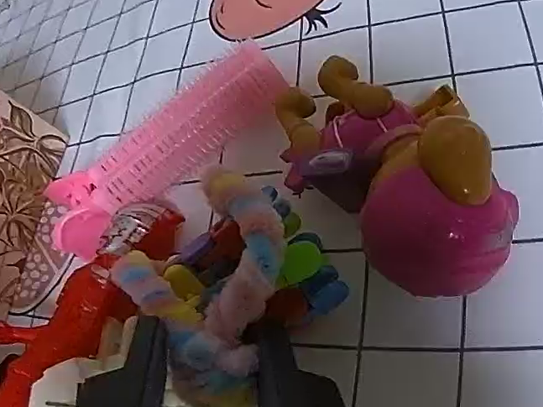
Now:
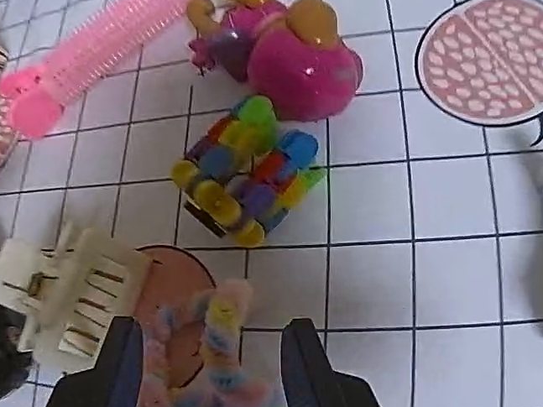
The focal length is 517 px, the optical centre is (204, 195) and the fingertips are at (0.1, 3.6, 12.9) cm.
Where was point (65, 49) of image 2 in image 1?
[125, 150]
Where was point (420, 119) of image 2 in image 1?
out of view
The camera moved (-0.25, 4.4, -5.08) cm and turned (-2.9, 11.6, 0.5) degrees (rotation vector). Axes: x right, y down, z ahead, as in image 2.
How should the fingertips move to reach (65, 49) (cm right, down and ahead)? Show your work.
Match in image 1: (125, 150)
Lens distortion: too large to triangulate
Depth by eye ≈ 23.1 cm
Right of the camera ≈ -6.5 cm
Down from the camera ≈ -6.9 cm
Offset = (right, down, depth) − fingertips = (-6.5, -6.9, 23.1) − (0.1, 3.6, 12.9) = (-6.6, -10.5, 10.2) cm
Would the fingertips close on that exact spot? no
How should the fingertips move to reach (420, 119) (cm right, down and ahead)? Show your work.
Match in image 1: out of view, so can't triangulate
Depth by eye ≈ 17.5 cm
Right of the camera ≈ 7.8 cm
Down from the camera ≈ -2.8 cm
Offset = (right, down, depth) − fingertips = (7.8, -2.8, 17.5) − (0.1, 3.6, 12.9) = (7.7, -6.4, 4.6) cm
Would the fingertips close on that exact spot? no
